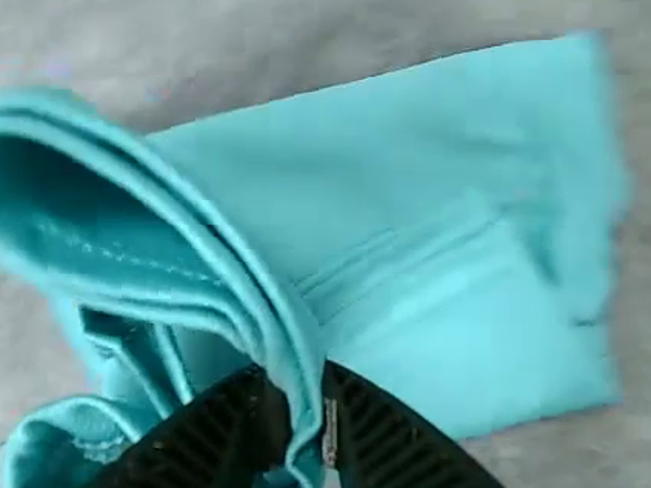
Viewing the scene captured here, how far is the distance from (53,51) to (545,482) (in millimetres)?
235

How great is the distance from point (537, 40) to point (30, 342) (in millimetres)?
200

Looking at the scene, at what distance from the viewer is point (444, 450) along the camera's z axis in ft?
0.33

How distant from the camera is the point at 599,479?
0.27m

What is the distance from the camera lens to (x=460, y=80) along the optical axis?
0.721 ft

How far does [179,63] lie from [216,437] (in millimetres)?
165

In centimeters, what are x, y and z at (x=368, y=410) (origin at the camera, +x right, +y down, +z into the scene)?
(0.7, 2.7, 11.2)

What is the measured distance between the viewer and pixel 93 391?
0.25 metres

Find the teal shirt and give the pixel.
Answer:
(451,245)

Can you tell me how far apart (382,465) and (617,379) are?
19.3 centimetres

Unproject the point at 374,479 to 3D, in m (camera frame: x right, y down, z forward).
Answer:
(0.007, 0.032, 0.095)

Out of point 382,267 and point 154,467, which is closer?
point 154,467

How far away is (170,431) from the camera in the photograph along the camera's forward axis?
0.343 feet

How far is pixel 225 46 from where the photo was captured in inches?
9.49

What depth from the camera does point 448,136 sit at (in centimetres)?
21.8

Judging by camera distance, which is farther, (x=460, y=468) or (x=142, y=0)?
(x=142, y=0)

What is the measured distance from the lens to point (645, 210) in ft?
0.83
